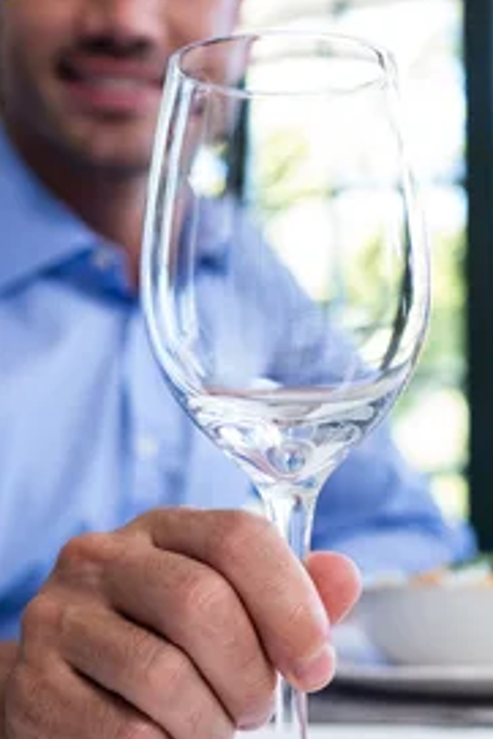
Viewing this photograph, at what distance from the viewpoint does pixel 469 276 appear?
11.1 ft

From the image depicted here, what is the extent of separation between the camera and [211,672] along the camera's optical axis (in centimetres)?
43

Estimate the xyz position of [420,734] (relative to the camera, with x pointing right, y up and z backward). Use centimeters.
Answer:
(7, -15, -63)

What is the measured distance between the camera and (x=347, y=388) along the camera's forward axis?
0.42 metres

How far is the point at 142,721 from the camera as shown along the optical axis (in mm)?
438

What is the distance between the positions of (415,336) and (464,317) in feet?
9.87

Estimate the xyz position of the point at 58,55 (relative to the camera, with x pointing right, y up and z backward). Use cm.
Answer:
(-15, 26, -124)

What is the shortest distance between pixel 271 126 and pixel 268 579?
0.13m

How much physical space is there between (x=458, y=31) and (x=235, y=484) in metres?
2.49

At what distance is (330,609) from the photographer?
1.49 feet

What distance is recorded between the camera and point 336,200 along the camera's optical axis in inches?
16.9

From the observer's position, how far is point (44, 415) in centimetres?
110

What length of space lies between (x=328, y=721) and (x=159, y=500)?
0.49 m

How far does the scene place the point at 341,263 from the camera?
0.42m

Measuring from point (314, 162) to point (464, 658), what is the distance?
0.38 metres

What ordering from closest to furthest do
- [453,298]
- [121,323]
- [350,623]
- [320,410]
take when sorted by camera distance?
[320,410], [350,623], [121,323], [453,298]

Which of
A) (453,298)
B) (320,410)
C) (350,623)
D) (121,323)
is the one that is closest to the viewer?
(320,410)

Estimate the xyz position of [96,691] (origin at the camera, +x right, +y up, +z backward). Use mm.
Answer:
(-45, -96, -448)

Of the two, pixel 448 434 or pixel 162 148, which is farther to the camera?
pixel 448 434

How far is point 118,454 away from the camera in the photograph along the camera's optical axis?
1128mm

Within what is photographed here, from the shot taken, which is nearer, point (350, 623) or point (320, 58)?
point (320, 58)

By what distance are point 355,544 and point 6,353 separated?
0.35 m

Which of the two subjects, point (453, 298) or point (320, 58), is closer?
point (320, 58)
